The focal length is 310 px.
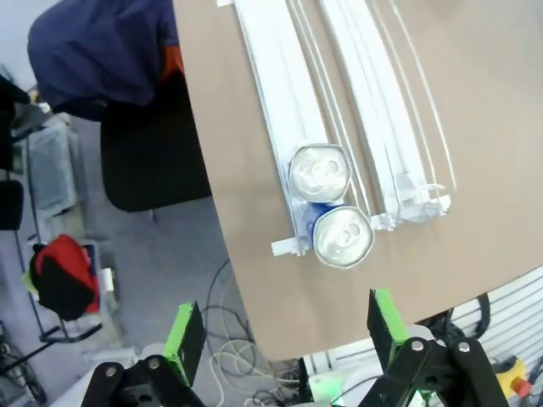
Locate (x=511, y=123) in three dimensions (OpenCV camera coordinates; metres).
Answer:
(0.369, -0.152, 0.368)

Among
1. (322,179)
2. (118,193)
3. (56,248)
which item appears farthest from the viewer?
(56,248)

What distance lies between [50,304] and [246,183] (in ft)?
4.38

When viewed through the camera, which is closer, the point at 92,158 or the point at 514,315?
the point at 514,315

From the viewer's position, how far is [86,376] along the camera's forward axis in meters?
1.22

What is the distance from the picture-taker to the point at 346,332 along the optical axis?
0.40 m

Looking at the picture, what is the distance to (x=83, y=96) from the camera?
702 millimetres

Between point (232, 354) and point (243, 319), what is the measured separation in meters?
0.19

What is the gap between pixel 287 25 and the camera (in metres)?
0.36

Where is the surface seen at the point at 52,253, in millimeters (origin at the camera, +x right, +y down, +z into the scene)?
(-985, 147, 1084)

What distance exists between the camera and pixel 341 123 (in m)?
0.38

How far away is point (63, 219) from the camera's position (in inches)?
51.26

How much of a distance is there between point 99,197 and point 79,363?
1002 millimetres

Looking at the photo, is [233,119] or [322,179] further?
[233,119]

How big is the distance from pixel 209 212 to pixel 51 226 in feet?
2.84

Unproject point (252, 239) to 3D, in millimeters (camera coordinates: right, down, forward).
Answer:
(-32, 26, 391)

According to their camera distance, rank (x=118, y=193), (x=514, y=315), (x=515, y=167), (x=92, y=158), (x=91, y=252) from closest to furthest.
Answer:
1. (x=515, y=167)
2. (x=514, y=315)
3. (x=118, y=193)
4. (x=91, y=252)
5. (x=92, y=158)

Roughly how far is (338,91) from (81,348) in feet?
5.94

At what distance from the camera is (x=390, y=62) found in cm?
36.9

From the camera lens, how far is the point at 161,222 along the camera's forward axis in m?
1.34

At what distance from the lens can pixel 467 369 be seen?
0.08 metres

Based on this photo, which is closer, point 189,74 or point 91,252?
point 189,74

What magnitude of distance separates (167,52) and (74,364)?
68.73 inches
